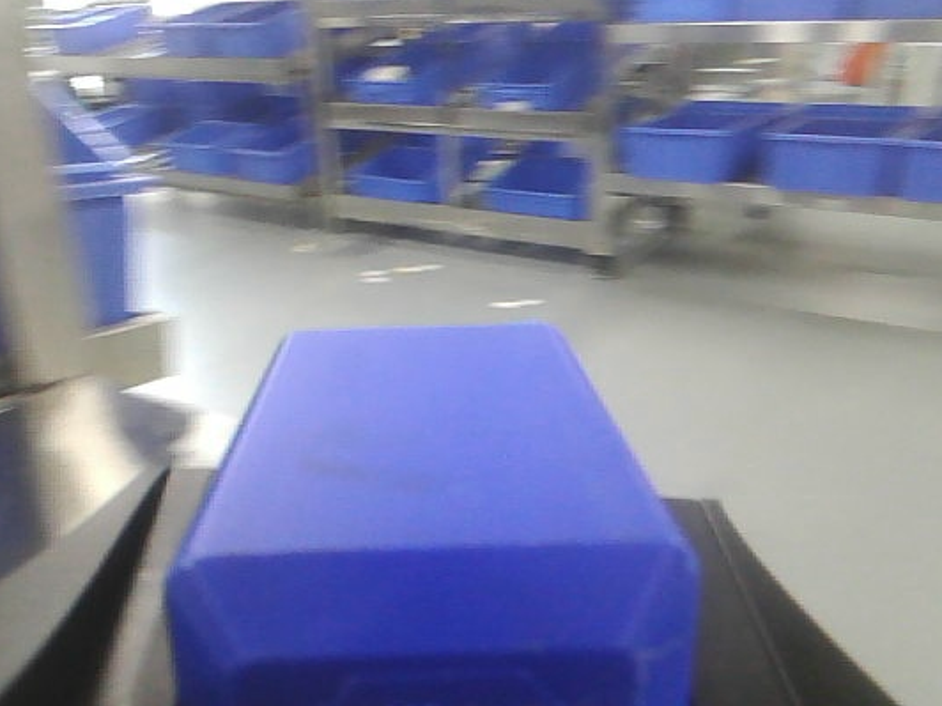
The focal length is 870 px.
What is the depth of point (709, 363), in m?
2.486
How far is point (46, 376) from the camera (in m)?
0.726
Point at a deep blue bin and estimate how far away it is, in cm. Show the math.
Pixel: (429, 609)
Edge pixels: (170, 572), (696, 572)
Apparent span = 696 − 170 = 526 px
True span ≈ 4.3 cm
Distance = focal length × true span / apparent span = 870 × 4.3 / 526 = 7.1 cm
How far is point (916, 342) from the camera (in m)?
2.550
